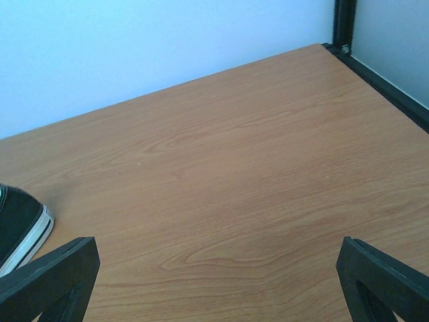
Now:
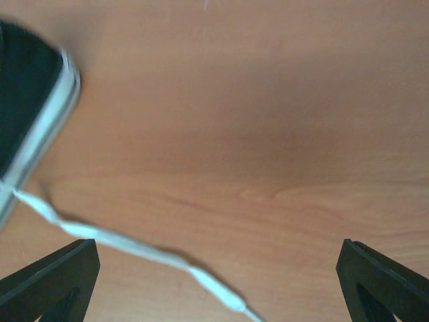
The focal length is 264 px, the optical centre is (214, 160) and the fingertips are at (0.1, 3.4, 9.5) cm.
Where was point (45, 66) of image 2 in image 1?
[30, 213]
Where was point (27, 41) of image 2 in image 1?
[21, 197]
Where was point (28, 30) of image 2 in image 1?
[24, 191]
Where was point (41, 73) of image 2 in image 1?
[26, 217]
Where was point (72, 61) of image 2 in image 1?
[50, 210]
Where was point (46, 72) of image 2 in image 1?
[29, 217]
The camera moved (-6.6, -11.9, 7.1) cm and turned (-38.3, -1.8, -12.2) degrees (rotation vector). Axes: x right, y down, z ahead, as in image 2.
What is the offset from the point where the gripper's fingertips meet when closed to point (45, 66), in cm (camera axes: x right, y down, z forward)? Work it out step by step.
In image 1: (30, 213)
Lens distortion: small
Without the rotation = (30, 213) rotated by (38.3, 1.8, 12.2) degrees = (28, -20)
Shift in y = -20 - 66 = -86 px
Pixels from centre = -20 - 160 = -180 px
Depth = (focal length * move down - pixels from centre * move ahead) / shift = (264 * (-11.9) - (-180) * 7.1) / (-86) = (-3141.6 - (-1278)) / (-86) = -1863.6 / (-86) = 21.7 cm
Right of the camera ~ -14.2 cm
Down from the camera ~ -7.8 cm
Offset = (right, down, depth) - fingertips = (-14.2, -7.8, 21.7) - (0.1, 3.4, 9.5) = (-14.3, -11.2, 12.2) cm
Between the fingers? no
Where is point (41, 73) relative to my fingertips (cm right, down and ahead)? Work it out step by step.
In image 1: (26, 217)
Lens distortion: small
Without the rotation = (26, 217) rotated by (38.3, 1.8, 12.2) degrees = (25, -16)
Shift in y = -16 - 73 = -89 px
Pixels from centre = -16 - 160 = -176 px
Depth = (focal length * move down - pixels from centre * move ahead) / shift = (264 * (-11.9) - (-176) * 7.1) / (-89) = (-3141.6 - (-1249.6)) / (-89) = -1892 / (-89) = 21.3 cm
Right of the camera ~ -14.2 cm
Down from the camera ~ -7.1 cm
Offset = (right, down, depth) - fingertips = (-14.2, -7.1, 21.3) - (0.1, 3.4, 9.5) = (-14.3, -10.5, 11.8) cm
Between the fingers? no
